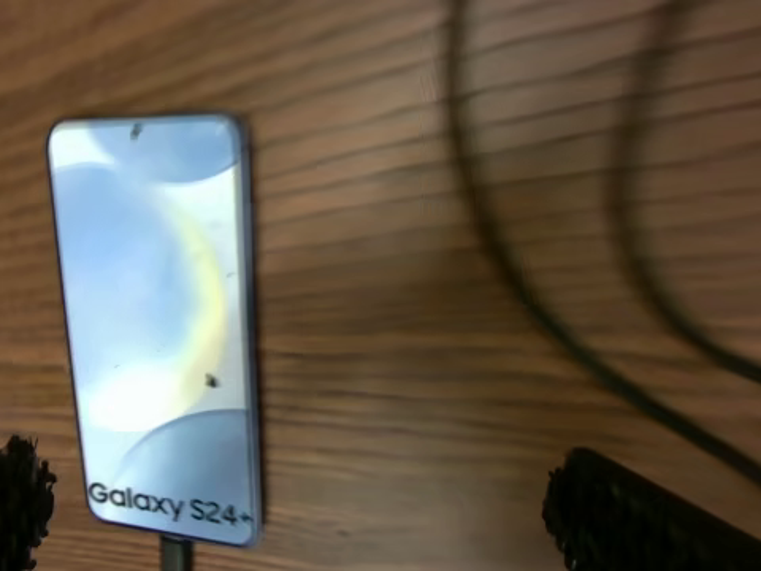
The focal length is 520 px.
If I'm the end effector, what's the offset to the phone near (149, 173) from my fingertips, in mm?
56 mm to the left, 33 mm up, 102 mm forward.
